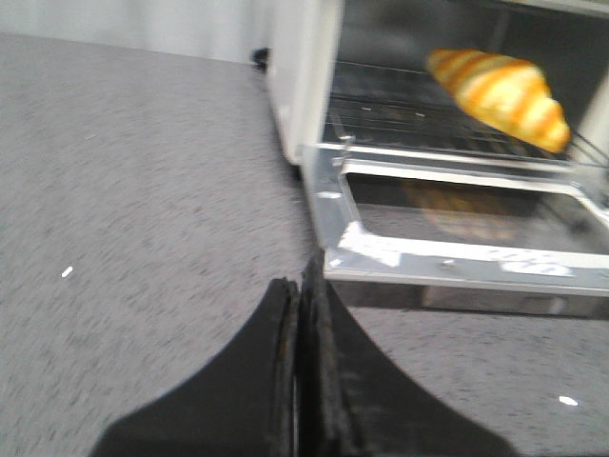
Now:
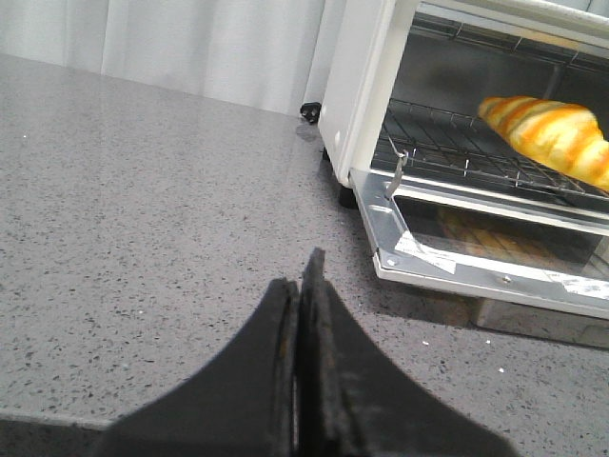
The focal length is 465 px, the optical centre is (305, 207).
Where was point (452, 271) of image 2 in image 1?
[396, 263]
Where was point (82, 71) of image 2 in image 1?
[11, 34]
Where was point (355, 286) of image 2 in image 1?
hidden
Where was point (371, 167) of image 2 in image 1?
[320, 140]
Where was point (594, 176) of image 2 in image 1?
[537, 137]
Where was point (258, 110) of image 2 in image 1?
[208, 62]
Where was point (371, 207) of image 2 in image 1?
[319, 194]
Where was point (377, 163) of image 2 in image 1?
[328, 134]
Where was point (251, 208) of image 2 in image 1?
[204, 196]
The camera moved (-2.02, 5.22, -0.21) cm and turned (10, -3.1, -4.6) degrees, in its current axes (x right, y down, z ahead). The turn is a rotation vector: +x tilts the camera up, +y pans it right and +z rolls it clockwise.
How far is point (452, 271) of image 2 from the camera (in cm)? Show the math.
In image 1: (396, 263)
Lens distortion: small
Without the rotation = (396, 263) rotated by (-10, 3.1, 4.6) degrees = (418, 358)
Parallax in y = 358 − 271 = 87 px
Pixels from centre = 358 − 207 = 151 px
Depth = (focal length × move down − pixels from centre × move ahead) / parallax = (465 × 5.22 − 151 × (-0.21)) / 87 = (2427.3 − (-31.71)) / 87 = 2459.01 / 87 = 28.3 cm
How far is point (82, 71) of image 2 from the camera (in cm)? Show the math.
In image 1: (11, 34)
Lens distortion: small
Without the rotation = (11, 34) rotated by (-10, 3.1, 4.6) degrees = (69, 105)
Parallax in y = 105 − 71 = 34 px
Pixels from centre = 105 − 207 = -102 px
Depth = (focal length × move down − pixels from centre × move ahead) / parallax = (465 × 5.22 − (-102) × (-0.21)) / 34 = (2427.3 − 21.42) / 34 = 2405.88 / 34 = 70.8 cm
